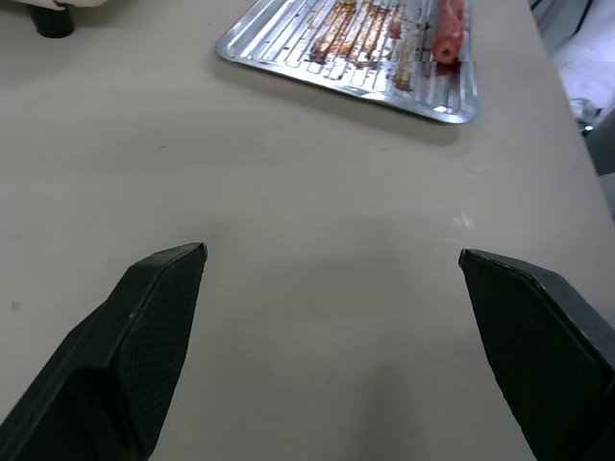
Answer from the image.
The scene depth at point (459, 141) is 190mm.
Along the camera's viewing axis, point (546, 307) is 67mm out.
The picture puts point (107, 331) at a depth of 61mm.
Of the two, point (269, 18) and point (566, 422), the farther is point (269, 18).
